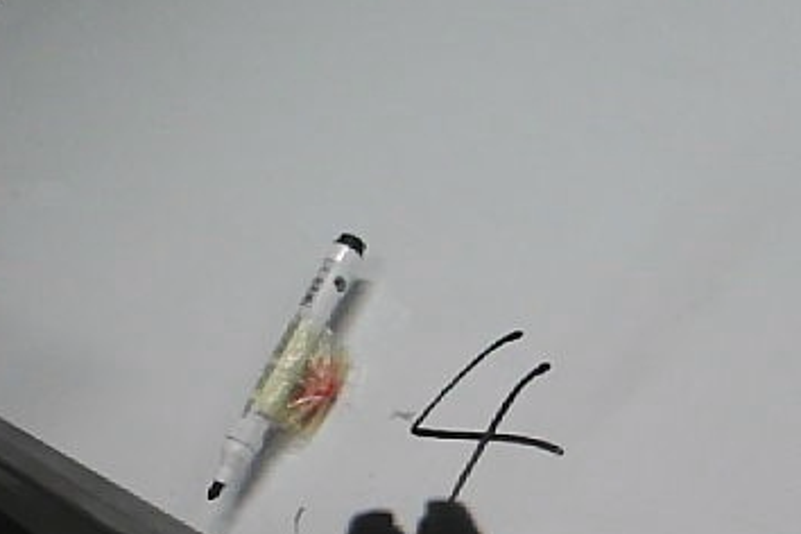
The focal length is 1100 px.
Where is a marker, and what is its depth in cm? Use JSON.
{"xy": [265, 406], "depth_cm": 46.0}
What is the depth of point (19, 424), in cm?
58.4
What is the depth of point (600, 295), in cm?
43.1
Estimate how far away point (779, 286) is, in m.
0.391
